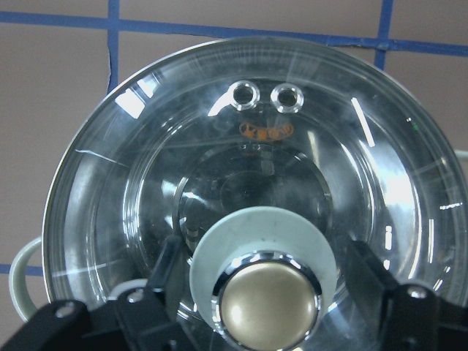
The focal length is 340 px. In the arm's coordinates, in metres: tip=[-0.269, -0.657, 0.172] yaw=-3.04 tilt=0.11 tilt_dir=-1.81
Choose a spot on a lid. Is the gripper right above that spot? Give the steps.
Lid: pixel (227, 127)
Where the gripper would land: (264, 257)
Gap right in the image ≈ -0.016 m
Gap up in the image ≈ 0.060 m
Image right, in the arm's axes = (cos(yaw), sin(yaw)) = (cos(-3.04), sin(-3.04)) = (-0.995, -0.101)
Image up, in the arm's axes = (-sin(yaw), cos(yaw)) = (0.101, -0.995)
Move = gap right * image right + gap up * image up = -0.016 * (-0.995, -0.101) + 0.060 * (0.101, -0.995) = (0.022, -0.058) m
Target = tip + move = (-0.269, -0.657) + (0.022, -0.058) = (-0.247, -0.715) m
Length of the move = sqrt(0.022^2 + (-0.058)^2) = 0.062 m
Lined up (within 0.02 m)? 0.062 >= 0.02, so no
